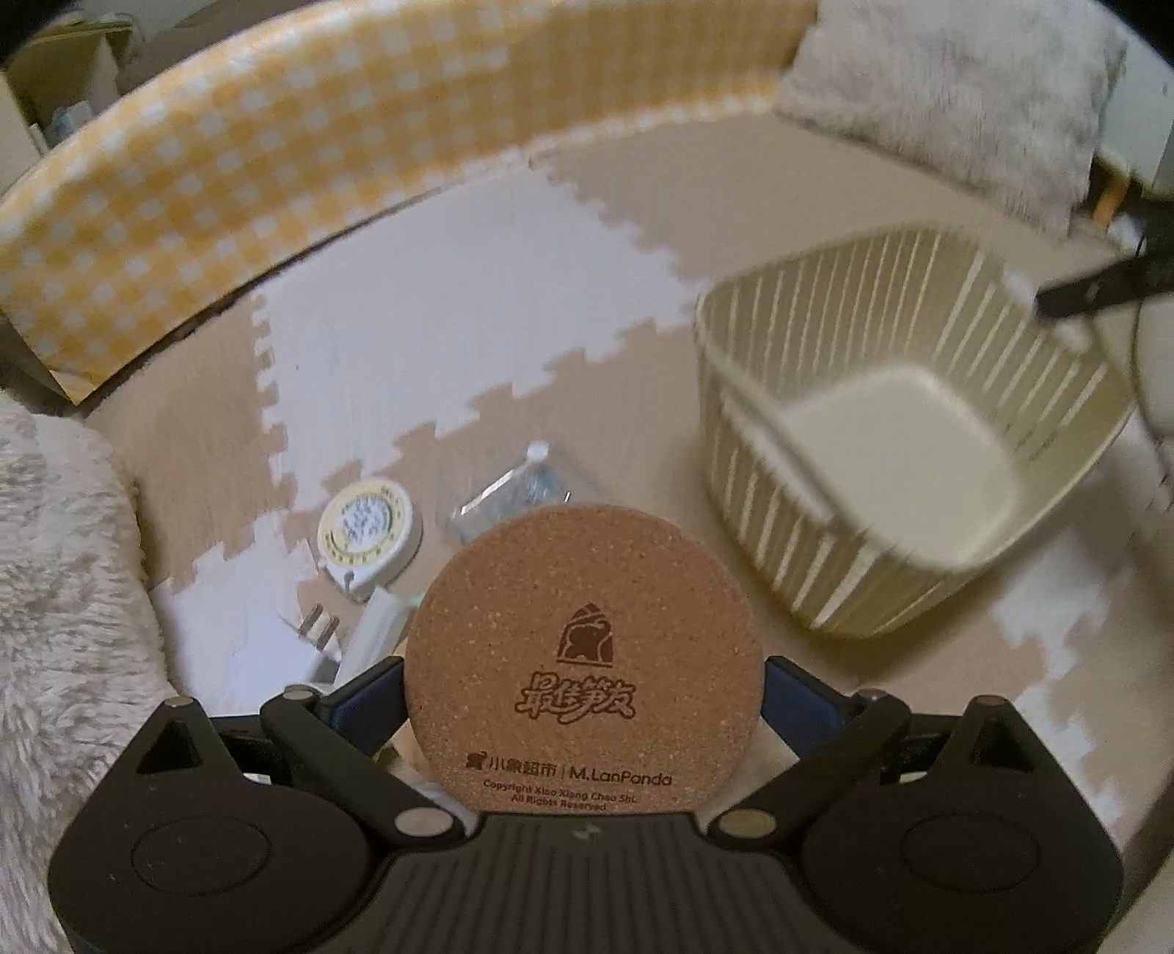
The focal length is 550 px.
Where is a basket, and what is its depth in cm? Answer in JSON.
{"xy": [894, 419], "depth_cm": 25.6}
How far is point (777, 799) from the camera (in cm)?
6.5
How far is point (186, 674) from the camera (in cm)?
23.2
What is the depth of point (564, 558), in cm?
13.7
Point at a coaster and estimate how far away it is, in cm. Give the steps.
Position in the image: (585, 654)
Edge pixels: (406, 659), (761, 659)
Span in pixels = 761 - 406 = 355 px
True span: about 9.1 cm
Depth = focal length * true span / span in pixels = 550 * 9.1 / 355 = 14.1 cm
